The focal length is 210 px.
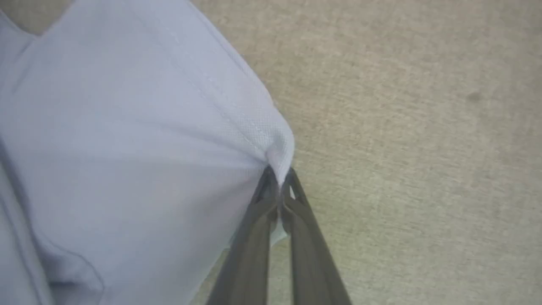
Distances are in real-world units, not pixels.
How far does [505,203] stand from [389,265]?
2.98 inches

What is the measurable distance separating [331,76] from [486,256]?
13.9 cm

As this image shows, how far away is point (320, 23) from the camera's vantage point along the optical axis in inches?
3.88

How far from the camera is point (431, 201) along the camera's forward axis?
0.356ft

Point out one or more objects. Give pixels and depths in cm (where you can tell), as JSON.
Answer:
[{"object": "garment", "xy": [127, 127]}, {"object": "table", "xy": [402, 127], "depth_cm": 10.4}]

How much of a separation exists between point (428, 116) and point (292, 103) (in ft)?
0.23

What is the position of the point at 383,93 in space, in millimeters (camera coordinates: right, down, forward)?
(56, -29, 102)

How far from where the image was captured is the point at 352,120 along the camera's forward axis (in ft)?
0.34

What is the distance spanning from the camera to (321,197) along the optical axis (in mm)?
106

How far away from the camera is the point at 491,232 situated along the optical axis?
114mm

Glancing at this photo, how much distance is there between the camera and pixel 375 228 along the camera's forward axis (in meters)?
0.11

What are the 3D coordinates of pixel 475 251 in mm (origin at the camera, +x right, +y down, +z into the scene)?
(118, 57, 115)

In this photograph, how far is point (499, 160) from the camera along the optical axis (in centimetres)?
10.9

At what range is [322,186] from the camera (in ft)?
0.35

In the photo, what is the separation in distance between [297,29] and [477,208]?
136 millimetres
